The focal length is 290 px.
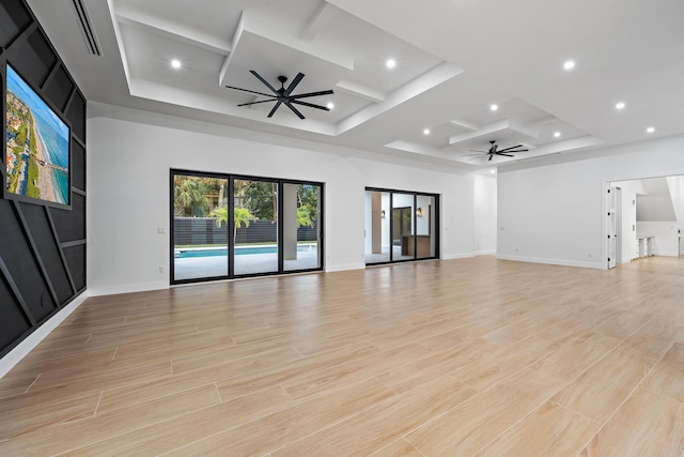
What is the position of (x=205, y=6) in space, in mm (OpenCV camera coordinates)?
(-1447, -2349, 3125)

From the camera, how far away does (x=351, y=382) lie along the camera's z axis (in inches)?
85.5

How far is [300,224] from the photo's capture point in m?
7.11

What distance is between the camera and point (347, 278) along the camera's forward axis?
6398mm

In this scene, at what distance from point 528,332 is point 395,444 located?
2.35m

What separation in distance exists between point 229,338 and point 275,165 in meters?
4.39

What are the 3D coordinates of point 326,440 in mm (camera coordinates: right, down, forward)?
(-84, 1140, 1586)

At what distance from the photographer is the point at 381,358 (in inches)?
101

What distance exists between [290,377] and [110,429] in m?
1.09

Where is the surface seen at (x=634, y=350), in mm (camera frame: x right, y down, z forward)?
(2695, 1123, 2713)

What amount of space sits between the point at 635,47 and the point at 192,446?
5579 millimetres

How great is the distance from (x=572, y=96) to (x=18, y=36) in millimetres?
6874

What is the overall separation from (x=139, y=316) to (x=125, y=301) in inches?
39.7

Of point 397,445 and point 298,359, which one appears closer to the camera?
point 397,445

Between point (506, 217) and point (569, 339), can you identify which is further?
point (506, 217)

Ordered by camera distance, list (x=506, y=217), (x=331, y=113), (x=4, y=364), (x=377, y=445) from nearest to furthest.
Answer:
1. (x=377, y=445)
2. (x=4, y=364)
3. (x=331, y=113)
4. (x=506, y=217)

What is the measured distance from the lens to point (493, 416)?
1774mm

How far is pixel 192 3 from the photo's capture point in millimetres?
3080

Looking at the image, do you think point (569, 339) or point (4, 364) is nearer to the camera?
point (4, 364)

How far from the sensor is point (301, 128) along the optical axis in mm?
6246

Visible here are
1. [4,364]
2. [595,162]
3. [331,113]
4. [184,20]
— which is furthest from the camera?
[595,162]

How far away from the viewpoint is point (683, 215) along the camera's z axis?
10.6 meters

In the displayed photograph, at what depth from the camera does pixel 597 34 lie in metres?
3.17
